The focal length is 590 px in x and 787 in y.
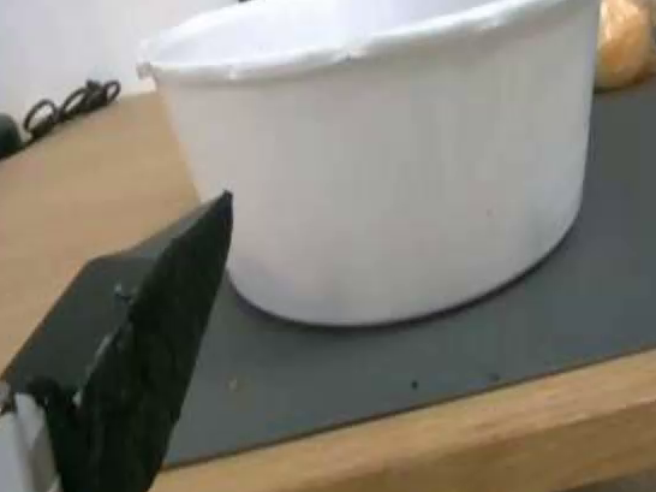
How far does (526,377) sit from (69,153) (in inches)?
22.03

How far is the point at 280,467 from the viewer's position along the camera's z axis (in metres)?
0.214

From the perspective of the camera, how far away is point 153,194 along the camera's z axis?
47.1 cm

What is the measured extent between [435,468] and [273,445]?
0.198 ft

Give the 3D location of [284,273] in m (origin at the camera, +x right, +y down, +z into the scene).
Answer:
(-0.017, 0.008, 0.248)

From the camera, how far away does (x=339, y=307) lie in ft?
0.806

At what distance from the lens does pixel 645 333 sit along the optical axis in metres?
0.207

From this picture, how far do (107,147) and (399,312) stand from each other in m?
0.469

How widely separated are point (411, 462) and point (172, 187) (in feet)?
1.070

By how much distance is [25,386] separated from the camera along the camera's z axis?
0.084 meters

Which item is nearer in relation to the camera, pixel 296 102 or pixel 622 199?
pixel 296 102

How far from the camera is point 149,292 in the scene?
101 millimetres

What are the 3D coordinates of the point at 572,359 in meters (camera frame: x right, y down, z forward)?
(0.091, 0.032, 0.208)

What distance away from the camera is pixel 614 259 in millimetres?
248

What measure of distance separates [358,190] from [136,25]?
0.696 metres

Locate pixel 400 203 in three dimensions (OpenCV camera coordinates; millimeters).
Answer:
(28, -12, 219)

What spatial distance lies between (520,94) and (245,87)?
0.099m

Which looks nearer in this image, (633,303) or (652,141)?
(633,303)

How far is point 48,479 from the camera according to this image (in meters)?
0.079

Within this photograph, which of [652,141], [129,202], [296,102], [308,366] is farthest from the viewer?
[129,202]

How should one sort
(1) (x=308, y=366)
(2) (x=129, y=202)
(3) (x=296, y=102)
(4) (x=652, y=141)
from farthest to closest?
(2) (x=129, y=202) → (4) (x=652, y=141) → (1) (x=308, y=366) → (3) (x=296, y=102)

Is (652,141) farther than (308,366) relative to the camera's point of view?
Yes

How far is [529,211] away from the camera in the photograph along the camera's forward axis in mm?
236
